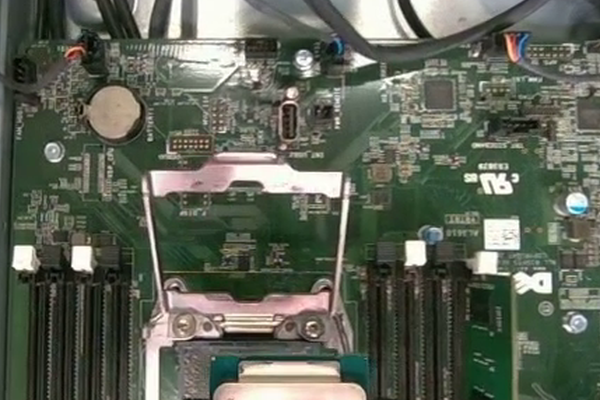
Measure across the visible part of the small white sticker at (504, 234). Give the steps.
Physical span ≈ 1.3 cm
Endpoints: (484, 234), (519, 234)
Span in pixels = 519 - 484 = 35 px
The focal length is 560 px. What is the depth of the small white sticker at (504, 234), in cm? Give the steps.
Distance from the camera = focal length * physical span / span in pixels = 560 * 1.3 / 35 = 20.8 cm
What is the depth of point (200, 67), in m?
0.21
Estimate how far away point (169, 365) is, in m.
0.20
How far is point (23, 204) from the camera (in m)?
0.21
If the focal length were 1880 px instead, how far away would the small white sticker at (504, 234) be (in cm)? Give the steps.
Distance from the camera = focal length * physical span / span in pixels = 1880 * 1.3 / 35 = 69.8 cm
